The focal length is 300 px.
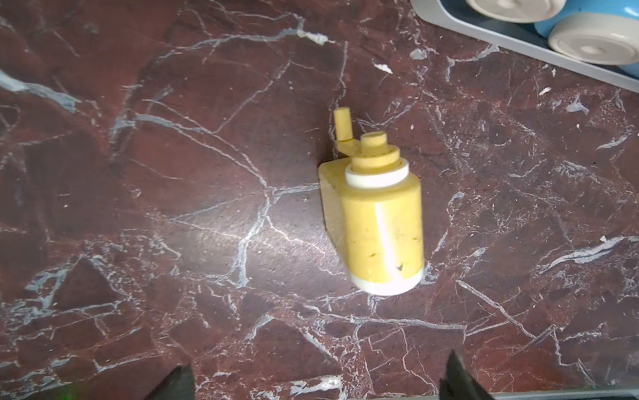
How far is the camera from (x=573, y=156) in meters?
0.281

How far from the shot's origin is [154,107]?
0.195m

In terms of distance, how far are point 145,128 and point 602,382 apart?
0.602 meters

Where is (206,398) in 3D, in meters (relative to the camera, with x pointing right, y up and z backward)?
(-0.104, -0.170, -0.274)

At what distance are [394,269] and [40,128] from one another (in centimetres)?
22.6

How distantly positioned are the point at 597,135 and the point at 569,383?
1.007ft

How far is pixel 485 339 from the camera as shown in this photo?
33.1 centimetres

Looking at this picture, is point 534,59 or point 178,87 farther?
point 534,59

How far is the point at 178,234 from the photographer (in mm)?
223

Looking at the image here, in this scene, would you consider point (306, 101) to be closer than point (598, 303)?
Yes

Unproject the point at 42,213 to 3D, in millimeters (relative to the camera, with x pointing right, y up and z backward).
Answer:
(-183, -8, -199)

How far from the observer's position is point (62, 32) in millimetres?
173

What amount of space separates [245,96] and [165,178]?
0.250 feet

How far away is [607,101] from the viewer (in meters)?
0.271

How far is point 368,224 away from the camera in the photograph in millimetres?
163

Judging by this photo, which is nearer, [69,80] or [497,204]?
[69,80]

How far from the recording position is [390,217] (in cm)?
16.0

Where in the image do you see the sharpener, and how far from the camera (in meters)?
[381,221], 0.160 meters
